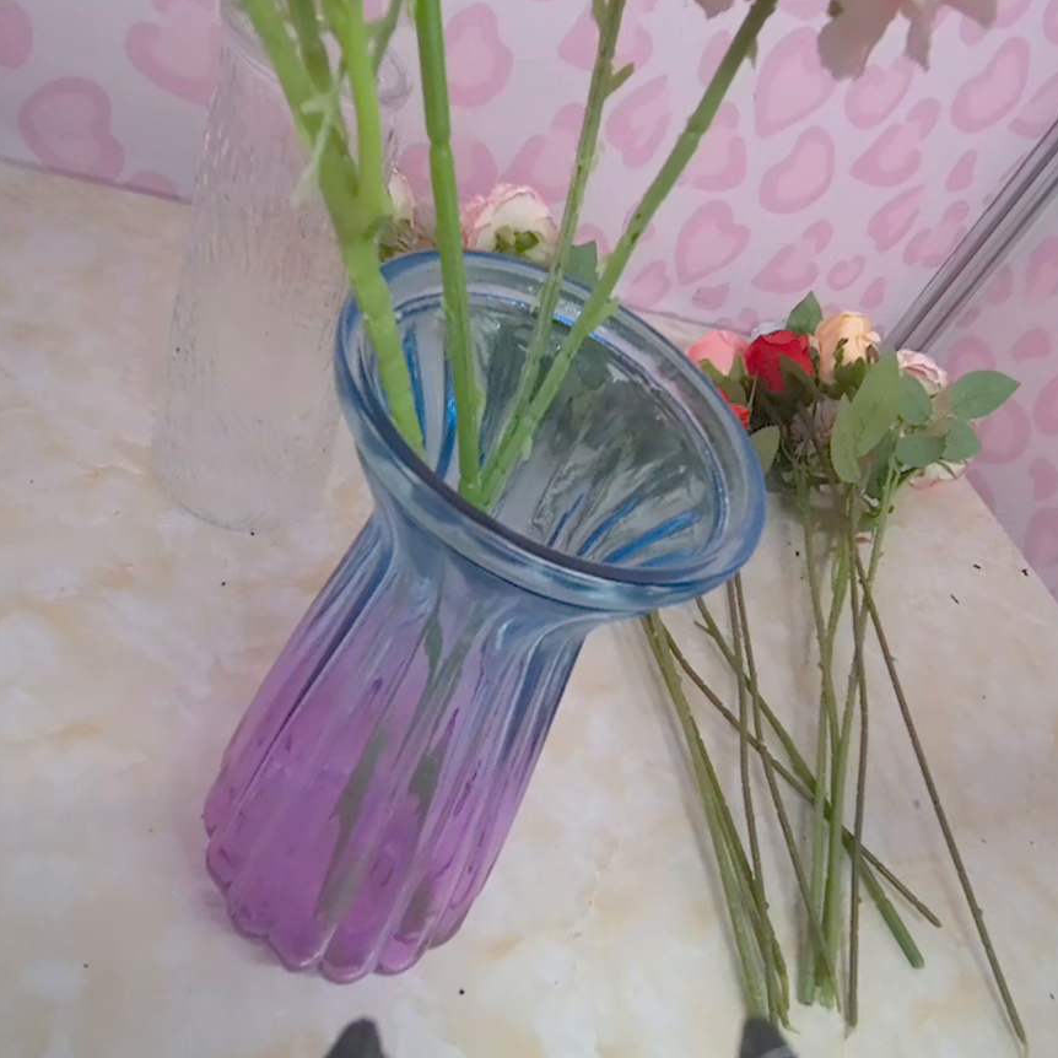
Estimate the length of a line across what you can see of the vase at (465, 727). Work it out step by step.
True size ≈ 19.3 cm
Edge pixels: (398, 970), (559, 392)
Size in pixels = √((559 − 398)² + (970 − 392)²) = 600 px
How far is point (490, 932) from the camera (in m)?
0.335
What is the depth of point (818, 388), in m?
0.622
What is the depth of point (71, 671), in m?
0.327
